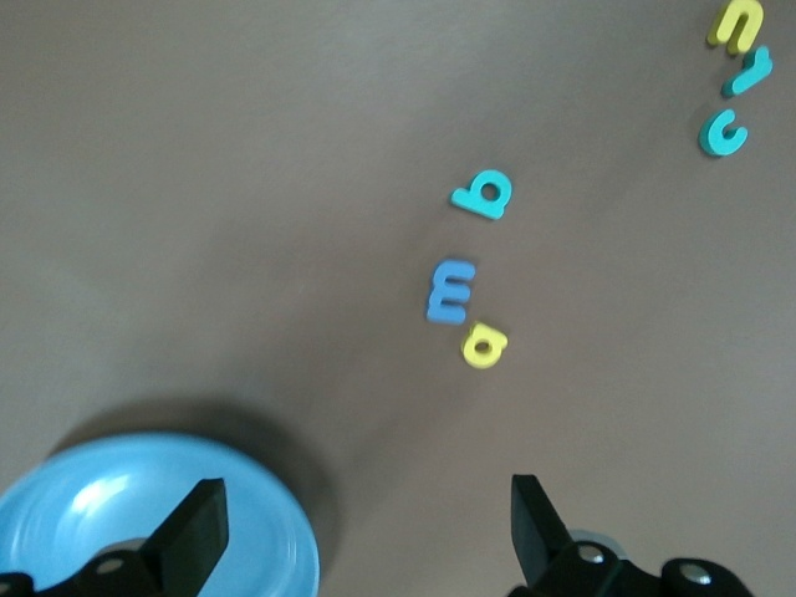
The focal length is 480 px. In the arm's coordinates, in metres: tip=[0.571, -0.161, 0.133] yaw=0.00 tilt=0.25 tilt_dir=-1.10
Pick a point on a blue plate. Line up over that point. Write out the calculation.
Blue plate: pixel (112, 510)
Spot straight below the gripper: (358, 338)
Offset right in the image ≈ -0.159 m
Offset up in the image ≈ -0.102 m
Image right, in the arm's axes = (cos(yaw), sin(yaw)) = (cos(0.00), sin(0.00)) = (1.000, 0.000)
Image up, in the arm's axes = (-sin(yaw), cos(yaw)) = (0.000, 1.000)
Move = offset right · image right + offset up · image up = -0.159 · (1.000, 0.000) + (-0.102) · (0.000, 1.000) = (-0.159, -0.102) m
Goal = tip + move = (0.571, -0.161) + (-0.159, -0.102) = (0.412, -0.263) m
Distance to move = √((-0.159)² + (-0.102)²) = 0.189 m
Lined up before the move (within 0.02 m)? 0.189 ≥ 0.02, so no
